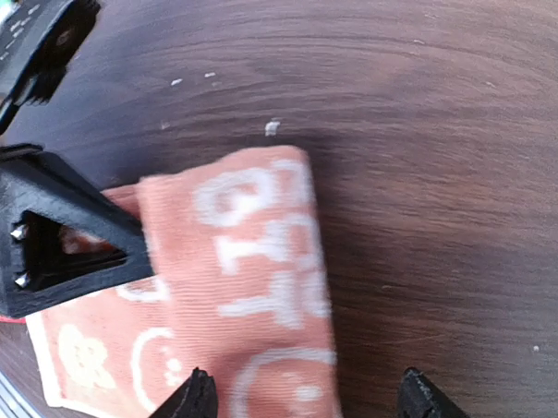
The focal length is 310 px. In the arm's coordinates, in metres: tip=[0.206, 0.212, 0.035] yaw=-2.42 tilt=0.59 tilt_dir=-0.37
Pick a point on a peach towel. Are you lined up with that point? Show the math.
Peach towel: pixel (235, 306)
Where the gripper would land: (310, 380)
Offset right in the picture: about -0.024 m
Offset up in the picture: about 0.027 m
Picture right, in the arm's axes = (cos(yaw), sin(yaw)) = (cos(-2.42), sin(-2.42)) = (-0.751, -0.661)
Picture up, in the arm's axes = (-sin(yaw), cos(yaw)) = (0.661, -0.751)
Move = offset right * picture right + offset up * picture up = -0.024 * (-0.751, -0.661) + 0.027 * (0.661, -0.751) = (0.036, -0.004) m
Goal = tip + move = (0.206, 0.212) + (0.036, -0.004) = (0.242, 0.208) m
Distance to move = sqrt(0.036^2 + (-0.004)^2) = 0.036 m
Lined up (within 0.02 m)? 0.036 >= 0.02, so no
